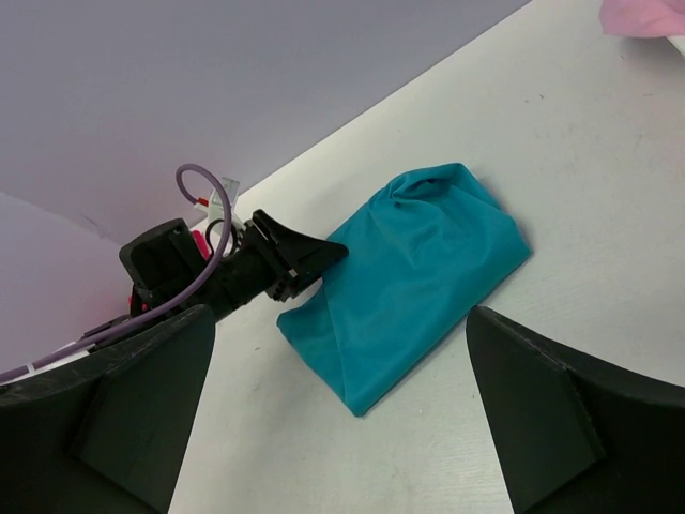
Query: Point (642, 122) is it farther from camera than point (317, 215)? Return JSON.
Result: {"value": false}
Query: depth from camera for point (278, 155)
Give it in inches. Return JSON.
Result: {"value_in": 30.4}
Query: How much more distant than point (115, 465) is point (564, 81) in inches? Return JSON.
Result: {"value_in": 14.1}
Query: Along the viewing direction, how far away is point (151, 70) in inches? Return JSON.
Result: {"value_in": 24.5}
